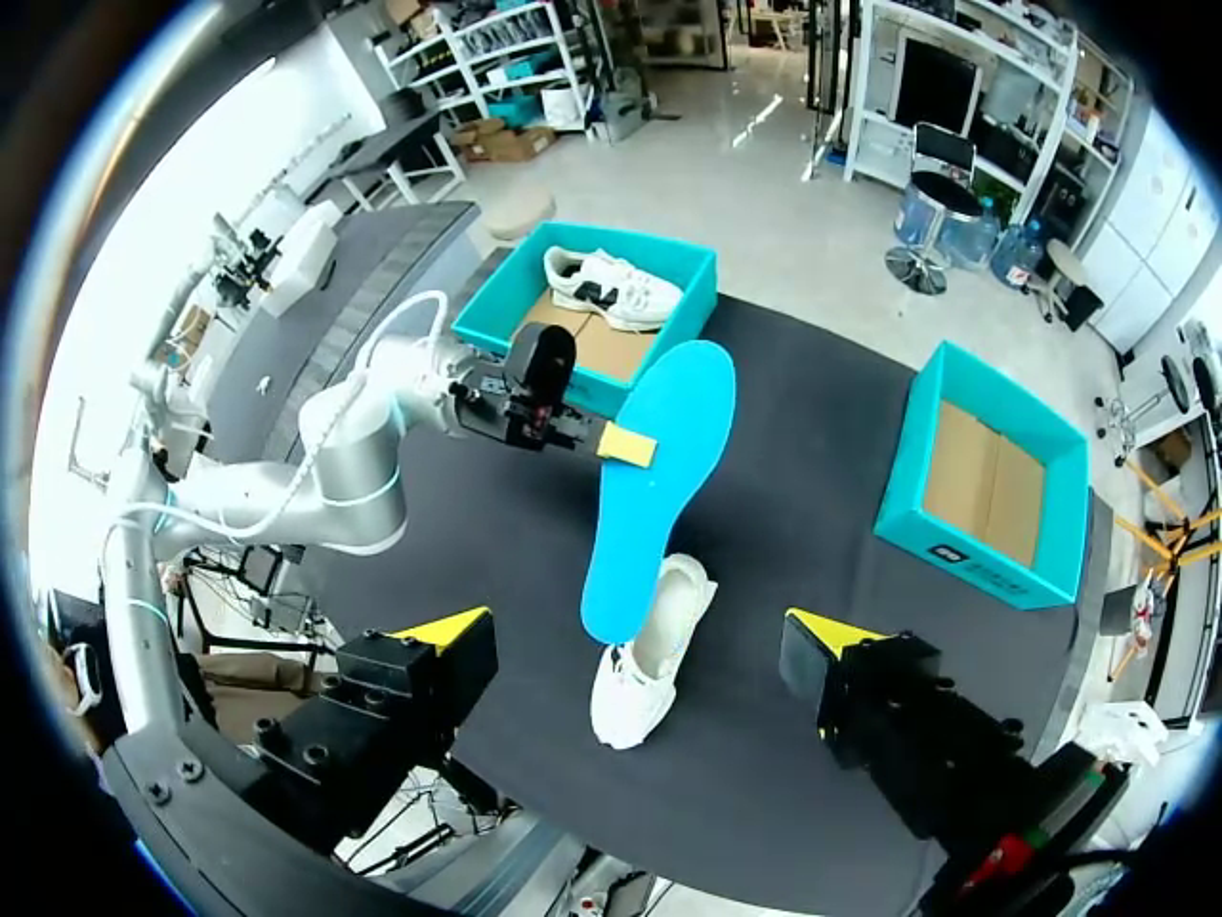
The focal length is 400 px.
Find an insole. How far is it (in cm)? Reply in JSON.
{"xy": [680, 405], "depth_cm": 30.7}
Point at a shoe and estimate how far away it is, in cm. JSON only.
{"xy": [634, 682], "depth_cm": 41.2}
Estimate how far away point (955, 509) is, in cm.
51.0
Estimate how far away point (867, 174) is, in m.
1.90
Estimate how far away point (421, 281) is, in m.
1.03
